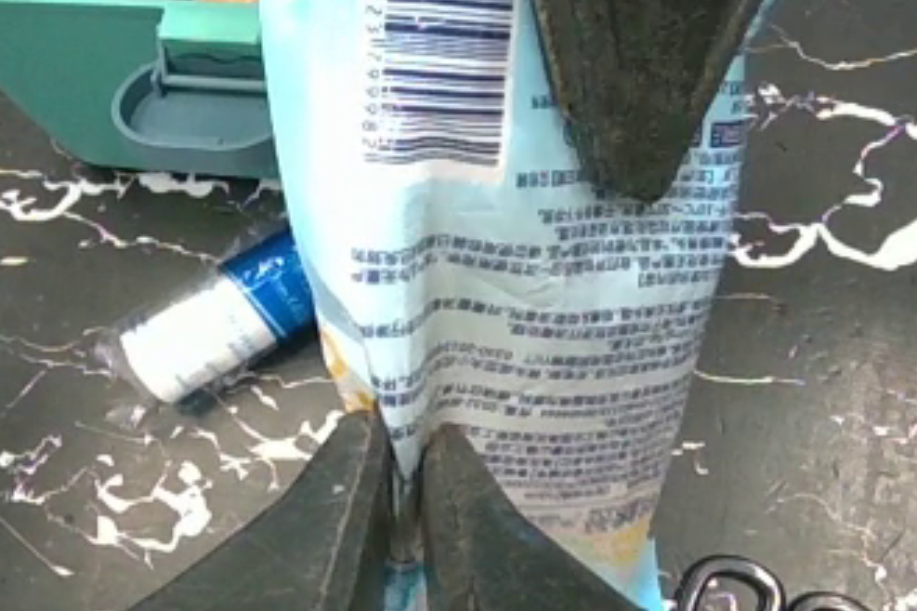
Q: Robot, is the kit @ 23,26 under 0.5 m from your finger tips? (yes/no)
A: Yes
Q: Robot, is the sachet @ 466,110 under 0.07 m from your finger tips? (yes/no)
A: Yes
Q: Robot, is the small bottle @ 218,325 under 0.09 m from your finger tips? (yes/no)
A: No
